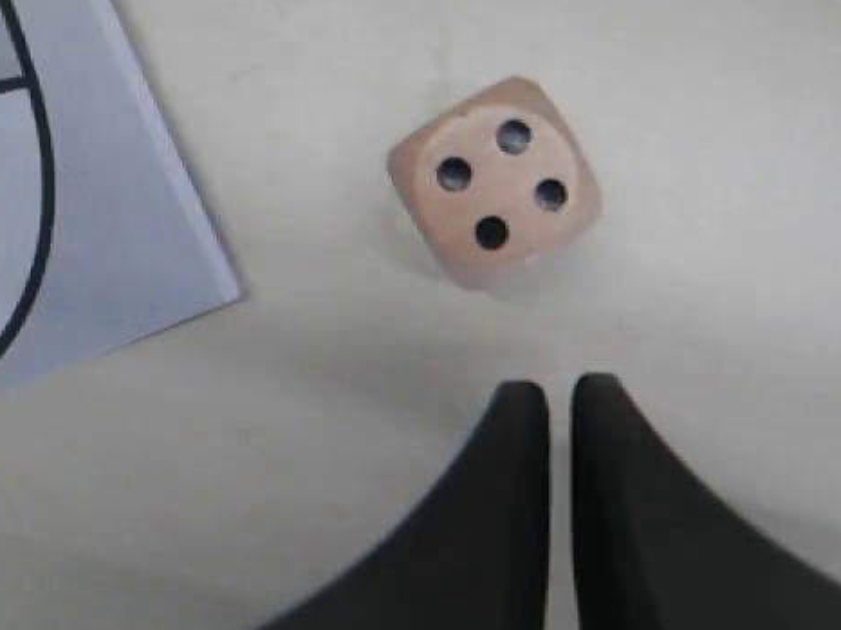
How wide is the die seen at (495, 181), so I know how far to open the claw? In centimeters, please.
2.9
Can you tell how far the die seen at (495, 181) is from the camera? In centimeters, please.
14.3
